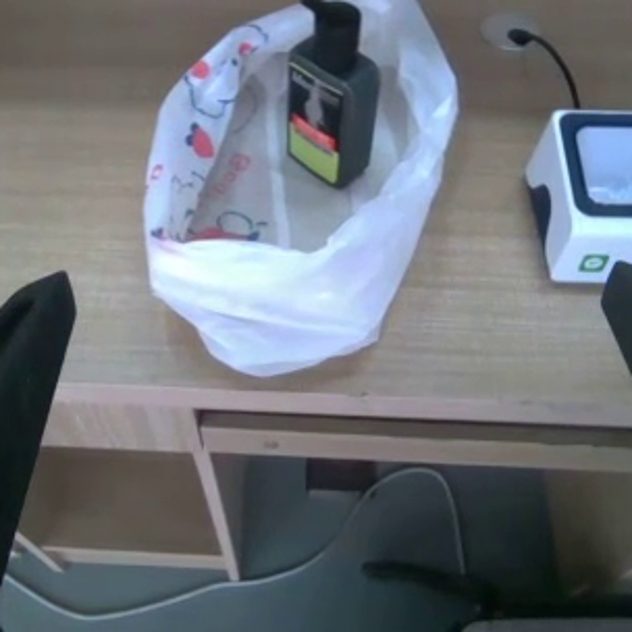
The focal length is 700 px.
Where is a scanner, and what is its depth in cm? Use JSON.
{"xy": [614, 196], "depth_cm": 46.3}
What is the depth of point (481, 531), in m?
1.10
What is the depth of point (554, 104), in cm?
60.1
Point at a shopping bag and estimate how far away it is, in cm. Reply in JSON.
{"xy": [273, 265], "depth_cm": 39.0}
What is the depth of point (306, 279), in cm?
39.5
